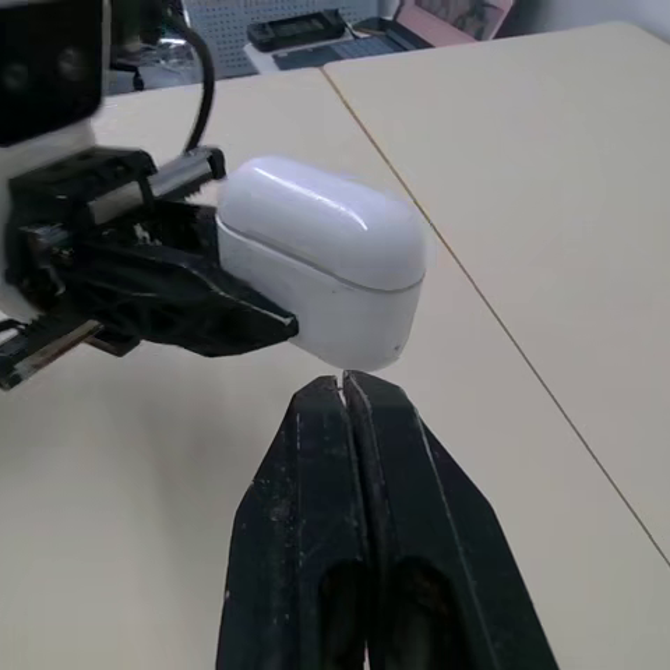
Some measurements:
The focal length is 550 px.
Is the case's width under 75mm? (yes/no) yes
